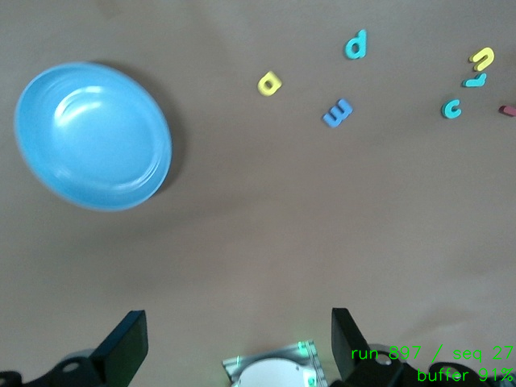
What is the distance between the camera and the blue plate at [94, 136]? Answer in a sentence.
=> The camera is separated from the blue plate at [94, 136] by 16.9 inches.
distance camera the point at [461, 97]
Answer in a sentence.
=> Relative to the camera, the point at [461, 97] sits at a depth of 16.9 inches.
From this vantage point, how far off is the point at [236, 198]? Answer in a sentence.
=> Seen from the camera, the point at [236, 198] lies at a depth of 19.0 inches.
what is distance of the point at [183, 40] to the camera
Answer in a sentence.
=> The estimated depth of the point at [183, 40] from the camera is 15.3 inches.
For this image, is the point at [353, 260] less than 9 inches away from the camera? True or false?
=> false
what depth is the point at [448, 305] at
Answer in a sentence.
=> Along the camera's viewing axis, the point at [448, 305] is 23.6 inches out.
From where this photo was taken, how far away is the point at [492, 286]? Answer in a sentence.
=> The camera sees the point at [492, 286] at a depth of 22.9 inches.
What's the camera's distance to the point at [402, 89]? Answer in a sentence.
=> The depth of the point at [402, 89] is 16.6 inches.
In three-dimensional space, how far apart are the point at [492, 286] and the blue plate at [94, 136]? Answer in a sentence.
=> As the crow flies, the point at [492, 286] to the blue plate at [94, 136] is 28.7 inches.
